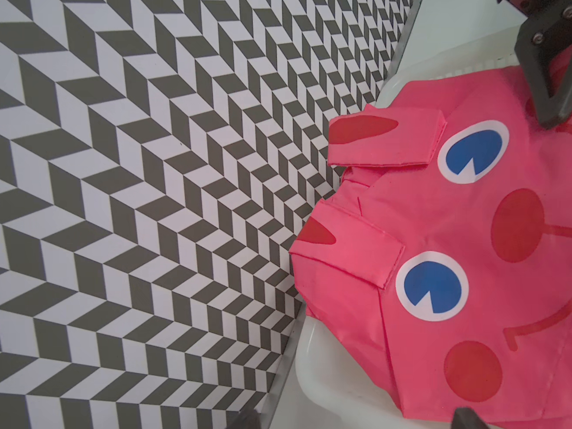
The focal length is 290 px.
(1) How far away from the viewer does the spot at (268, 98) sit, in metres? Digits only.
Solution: 0.378
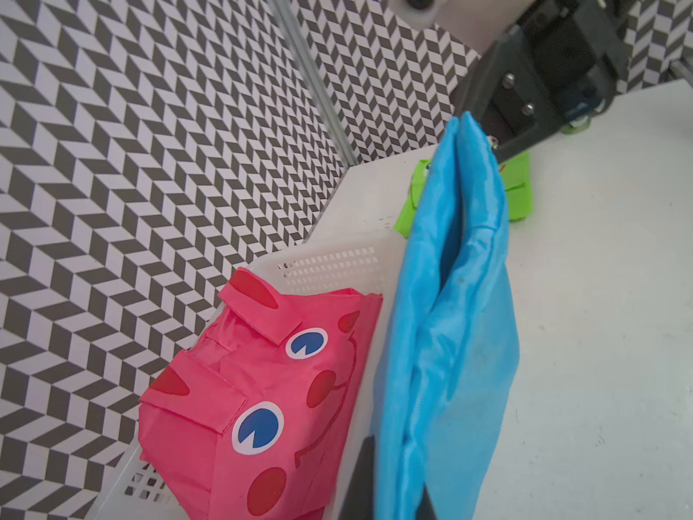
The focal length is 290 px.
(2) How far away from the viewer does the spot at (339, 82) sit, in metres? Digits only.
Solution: 0.747
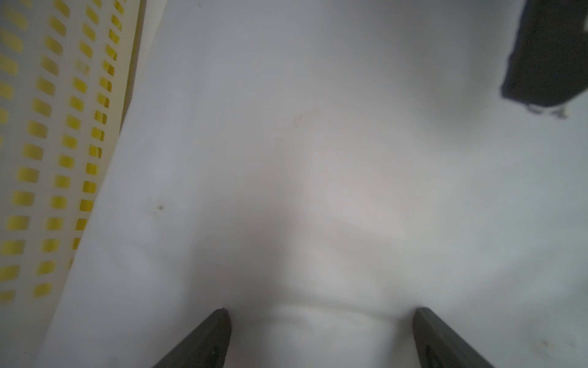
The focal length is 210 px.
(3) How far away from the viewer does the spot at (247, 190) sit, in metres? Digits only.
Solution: 0.108
